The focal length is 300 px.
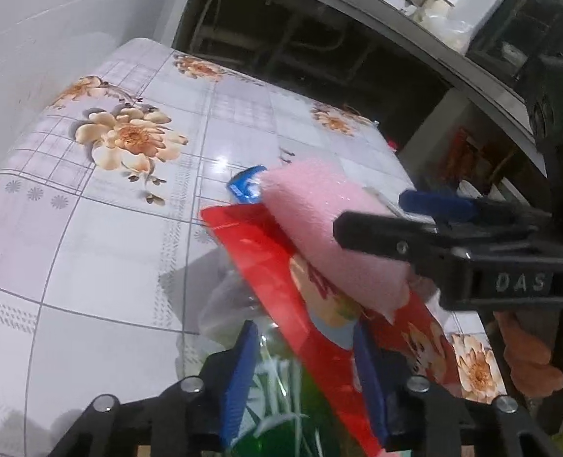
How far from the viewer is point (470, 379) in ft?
0.837

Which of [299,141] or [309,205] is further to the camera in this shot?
[299,141]

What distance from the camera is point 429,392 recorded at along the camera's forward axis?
0.066 metres

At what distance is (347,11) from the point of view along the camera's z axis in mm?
829

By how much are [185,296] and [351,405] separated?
134 millimetres

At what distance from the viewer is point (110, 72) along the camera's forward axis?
0.344 m

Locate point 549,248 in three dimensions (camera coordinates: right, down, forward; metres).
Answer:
(0.097, 0.005, 0.078)

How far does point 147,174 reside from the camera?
0.264 meters

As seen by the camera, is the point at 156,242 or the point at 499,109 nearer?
the point at 156,242

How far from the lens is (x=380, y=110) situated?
149.1 cm

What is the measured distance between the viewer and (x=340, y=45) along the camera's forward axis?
3.830ft

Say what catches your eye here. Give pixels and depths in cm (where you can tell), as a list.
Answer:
- small blue scrap [248, 185]
- pouch run dark kitchen shelves [307, 40]: 115.8 cm

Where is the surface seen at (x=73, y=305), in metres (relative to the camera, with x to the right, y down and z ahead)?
(-0.136, 0.046, 0.158)

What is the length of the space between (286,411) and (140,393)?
9.3cm

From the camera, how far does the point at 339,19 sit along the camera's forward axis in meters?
0.930

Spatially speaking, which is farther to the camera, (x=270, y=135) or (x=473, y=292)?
(x=270, y=135)

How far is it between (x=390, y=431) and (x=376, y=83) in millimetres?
1566

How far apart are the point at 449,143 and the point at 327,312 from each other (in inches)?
41.83
